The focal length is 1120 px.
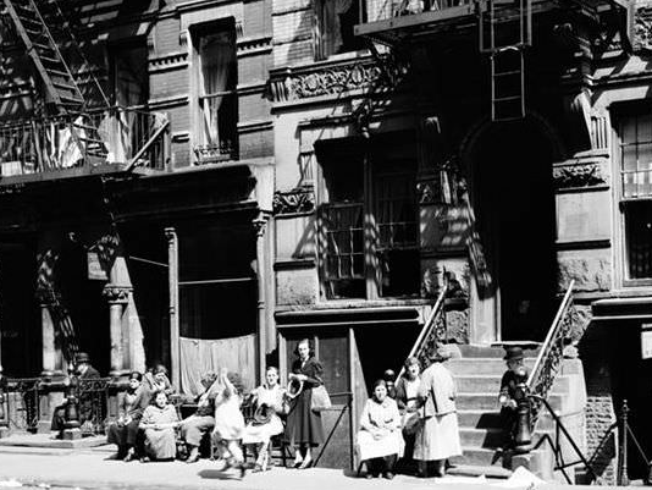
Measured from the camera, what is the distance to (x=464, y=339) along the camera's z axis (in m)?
17.6

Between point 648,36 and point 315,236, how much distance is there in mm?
6639

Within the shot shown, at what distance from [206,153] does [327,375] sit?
4.99 m

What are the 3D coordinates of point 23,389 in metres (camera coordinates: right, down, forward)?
(-6.28, 2.99, 23.51)

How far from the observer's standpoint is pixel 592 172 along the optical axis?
1644 cm

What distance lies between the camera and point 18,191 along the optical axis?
22885mm

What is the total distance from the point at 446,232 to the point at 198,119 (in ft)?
19.6

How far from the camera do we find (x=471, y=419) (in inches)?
627

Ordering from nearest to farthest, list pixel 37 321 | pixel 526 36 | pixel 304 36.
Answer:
pixel 526 36
pixel 304 36
pixel 37 321

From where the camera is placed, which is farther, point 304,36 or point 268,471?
point 304,36

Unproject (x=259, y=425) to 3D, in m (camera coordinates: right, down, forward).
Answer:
(-0.97, 2.64, 16.42)

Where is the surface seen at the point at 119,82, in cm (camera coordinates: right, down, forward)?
(-415, -326, 2266)

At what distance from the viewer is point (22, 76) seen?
2407 centimetres

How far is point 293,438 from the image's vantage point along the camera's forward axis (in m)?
16.9

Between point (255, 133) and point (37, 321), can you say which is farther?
point (37, 321)

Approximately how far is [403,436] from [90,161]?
8742 mm

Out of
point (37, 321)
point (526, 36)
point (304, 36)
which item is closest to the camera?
point (526, 36)

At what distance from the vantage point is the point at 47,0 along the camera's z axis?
23.2m

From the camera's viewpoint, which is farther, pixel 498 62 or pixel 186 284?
pixel 186 284

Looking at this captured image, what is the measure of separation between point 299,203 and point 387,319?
278 cm

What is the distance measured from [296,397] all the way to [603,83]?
259 inches

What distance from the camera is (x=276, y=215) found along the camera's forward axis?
1997 centimetres

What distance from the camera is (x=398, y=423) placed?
1550 cm
